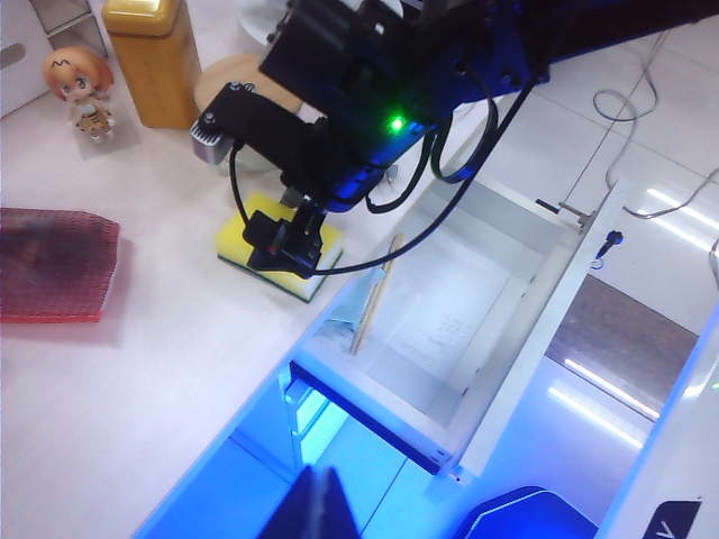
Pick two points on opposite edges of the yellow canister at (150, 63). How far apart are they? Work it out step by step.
Physical size ≈ 8.2 cm
Edge pixels: (121, 70), (197, 52)
Size in pixels = sqrt((197 - 121)^2 + (70 - 52)^2) = 78 px
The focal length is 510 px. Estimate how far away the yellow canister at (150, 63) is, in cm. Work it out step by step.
Distance from the camera = focal length * physical size / size in pixels = 510 * 8.2 / 78 = 53.6 cm
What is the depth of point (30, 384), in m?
0.416
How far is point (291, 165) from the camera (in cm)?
37.8
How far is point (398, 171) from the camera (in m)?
0.573
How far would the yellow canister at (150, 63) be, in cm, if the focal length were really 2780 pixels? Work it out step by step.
Distance from the camera = focal length * physical size / size in pixels = 2780 * 8.2 / 78 = 292.3 cm
